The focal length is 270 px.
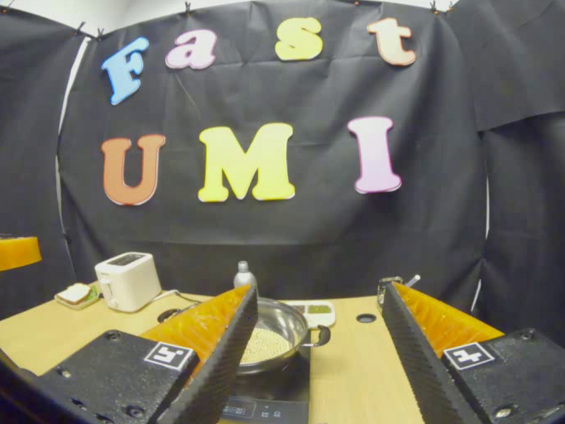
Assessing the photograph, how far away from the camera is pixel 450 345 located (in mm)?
81

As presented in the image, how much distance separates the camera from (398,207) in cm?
89.4

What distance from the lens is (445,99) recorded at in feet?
2.723

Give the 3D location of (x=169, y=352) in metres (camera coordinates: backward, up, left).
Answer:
(-0.078, -0.059, 0.043)

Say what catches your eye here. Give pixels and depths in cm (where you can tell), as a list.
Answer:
- cooktop (275, 402)
- pot (284, 327): 52.4 cm
- handle (323, 334)

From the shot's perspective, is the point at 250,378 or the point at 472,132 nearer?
the point at 250,378

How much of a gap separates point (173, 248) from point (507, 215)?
1247 millimetres

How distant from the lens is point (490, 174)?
76.6 centimetres

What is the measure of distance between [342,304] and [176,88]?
3.712ft

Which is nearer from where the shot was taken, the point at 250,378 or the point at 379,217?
the point at 250,378

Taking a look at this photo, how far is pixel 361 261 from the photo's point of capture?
92.4 cm

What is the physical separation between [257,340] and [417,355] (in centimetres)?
49.9

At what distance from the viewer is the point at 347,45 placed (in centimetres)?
91.2

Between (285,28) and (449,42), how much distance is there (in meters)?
0.777

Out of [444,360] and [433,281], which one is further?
[433,281]

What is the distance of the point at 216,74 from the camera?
0.961m

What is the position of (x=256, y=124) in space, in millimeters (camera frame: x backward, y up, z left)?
(-974, 377, 106)

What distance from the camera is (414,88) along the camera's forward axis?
2.777ft
